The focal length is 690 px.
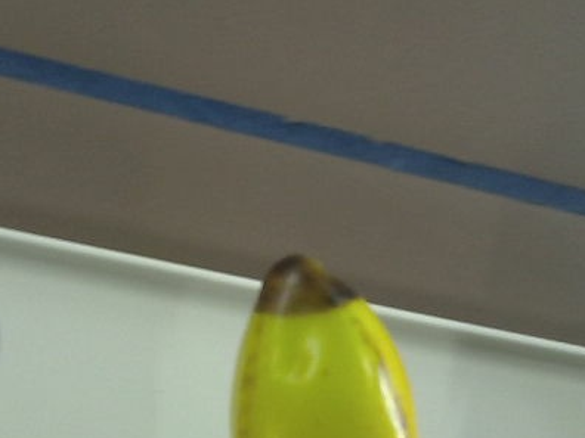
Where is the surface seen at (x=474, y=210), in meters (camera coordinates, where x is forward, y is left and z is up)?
(0.266, -0.070, 0.003)

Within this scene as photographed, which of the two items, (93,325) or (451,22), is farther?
(451,22)

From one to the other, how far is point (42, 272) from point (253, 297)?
2.90 inches

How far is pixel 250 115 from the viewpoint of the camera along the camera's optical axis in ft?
0.84

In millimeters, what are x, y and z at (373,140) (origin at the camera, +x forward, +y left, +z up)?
(261, -30, 30)

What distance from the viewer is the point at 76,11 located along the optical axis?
24.7cm

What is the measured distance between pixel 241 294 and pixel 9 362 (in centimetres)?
8.3

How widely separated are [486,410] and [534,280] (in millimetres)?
54

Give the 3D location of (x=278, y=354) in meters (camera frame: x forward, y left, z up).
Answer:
(0.106, 0.002, -0.021)

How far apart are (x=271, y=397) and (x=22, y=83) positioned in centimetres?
18.2

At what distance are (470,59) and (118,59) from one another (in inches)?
5.24

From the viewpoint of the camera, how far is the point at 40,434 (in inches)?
9.18

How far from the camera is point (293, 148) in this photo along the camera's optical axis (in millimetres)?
256

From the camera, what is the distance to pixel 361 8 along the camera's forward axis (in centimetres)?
26.3

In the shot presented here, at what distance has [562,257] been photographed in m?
0.27

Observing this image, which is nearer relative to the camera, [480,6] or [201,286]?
[201,286]

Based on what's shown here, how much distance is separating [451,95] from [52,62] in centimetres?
14.8

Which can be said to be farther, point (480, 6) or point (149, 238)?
point (480, 6)

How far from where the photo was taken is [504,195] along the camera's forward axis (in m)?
0.27

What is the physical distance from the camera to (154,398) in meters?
0.24

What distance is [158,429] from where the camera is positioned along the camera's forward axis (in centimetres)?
23.9
